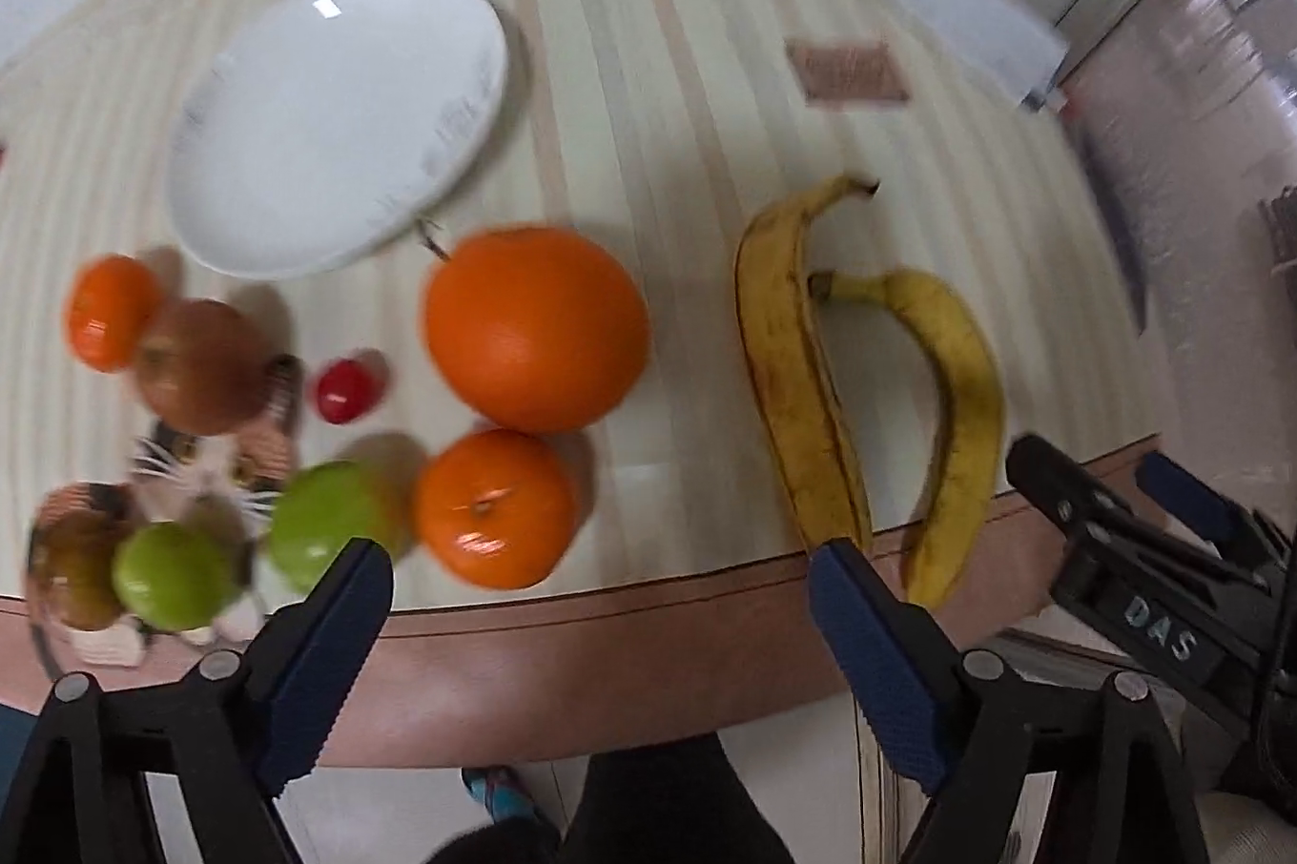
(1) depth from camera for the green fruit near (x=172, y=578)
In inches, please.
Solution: 7.7 inches.
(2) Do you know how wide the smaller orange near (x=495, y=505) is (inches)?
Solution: 2.4 inches.
